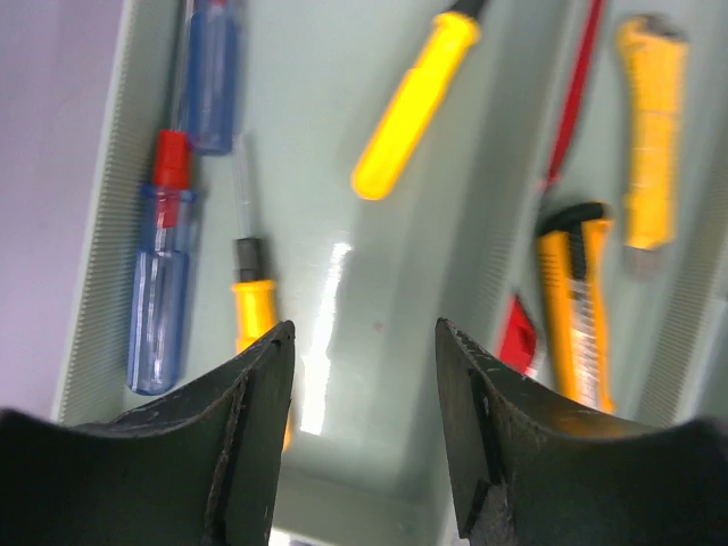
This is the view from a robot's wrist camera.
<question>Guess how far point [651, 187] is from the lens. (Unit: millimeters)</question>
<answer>It's 244 millimeters away.</answer>
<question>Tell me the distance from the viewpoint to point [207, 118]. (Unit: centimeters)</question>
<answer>Roughly 19.4 centimeters from the viewpoint.</answer>
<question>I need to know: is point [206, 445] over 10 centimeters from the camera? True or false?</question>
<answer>false</answer>
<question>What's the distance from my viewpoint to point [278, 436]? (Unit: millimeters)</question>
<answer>Roughly 121 millimeters.</answer>
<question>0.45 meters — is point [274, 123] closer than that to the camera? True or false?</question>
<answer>true</answer>
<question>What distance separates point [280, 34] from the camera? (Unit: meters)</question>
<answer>About 0.201 meters from the camera.</answer>
